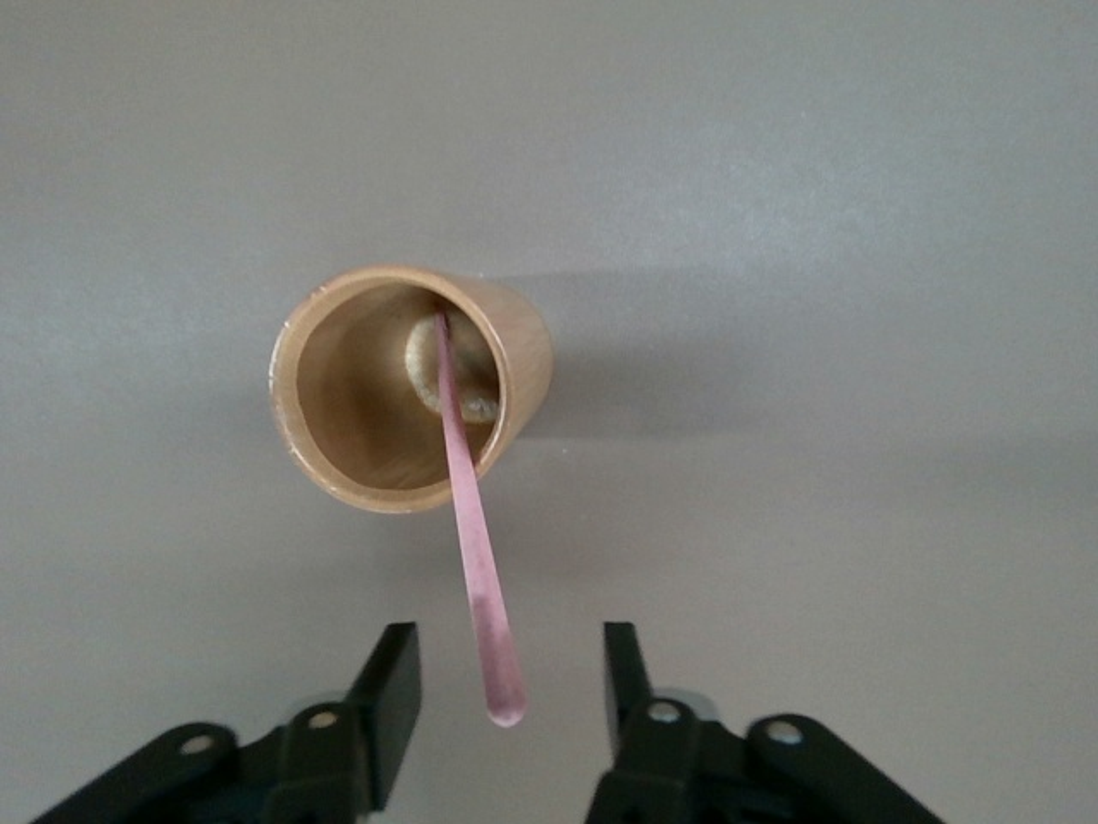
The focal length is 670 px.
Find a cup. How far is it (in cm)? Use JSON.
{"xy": [355, 356], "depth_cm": 24.7}
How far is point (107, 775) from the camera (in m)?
0.101
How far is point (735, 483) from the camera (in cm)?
33.4
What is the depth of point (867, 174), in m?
0.302
